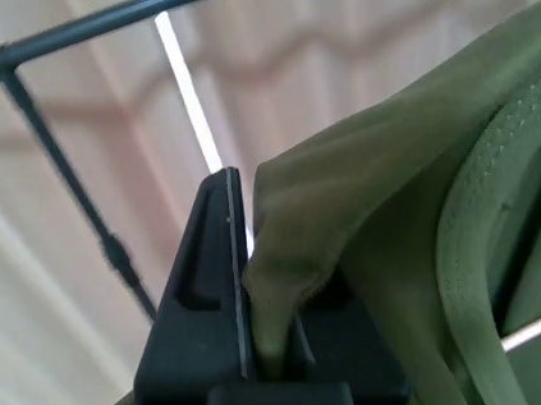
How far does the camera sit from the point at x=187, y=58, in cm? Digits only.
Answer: 56.1
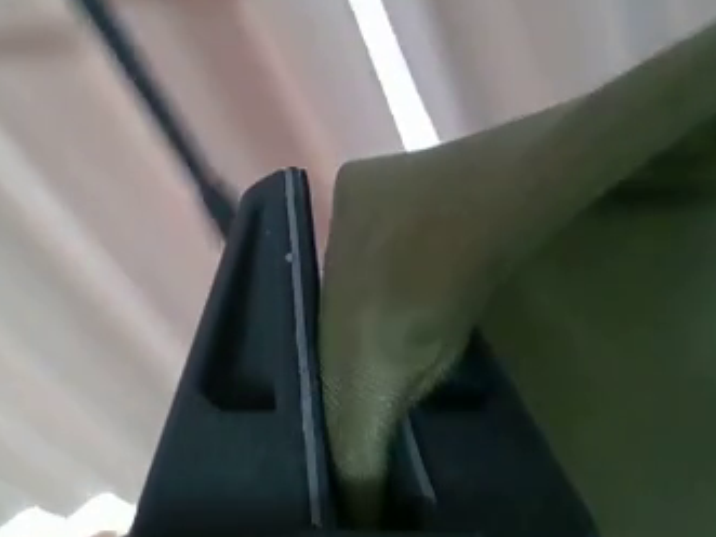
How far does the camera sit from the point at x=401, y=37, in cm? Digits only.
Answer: 62.6
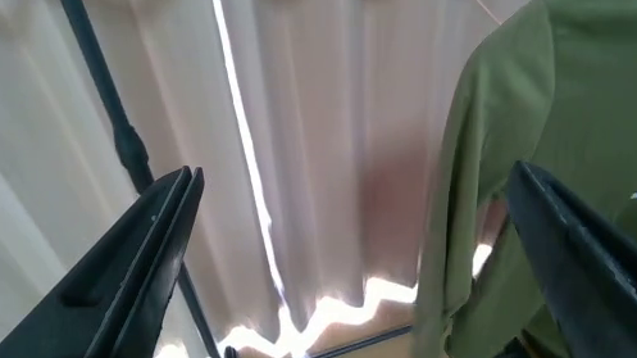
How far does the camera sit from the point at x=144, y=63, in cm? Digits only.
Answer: 66.0
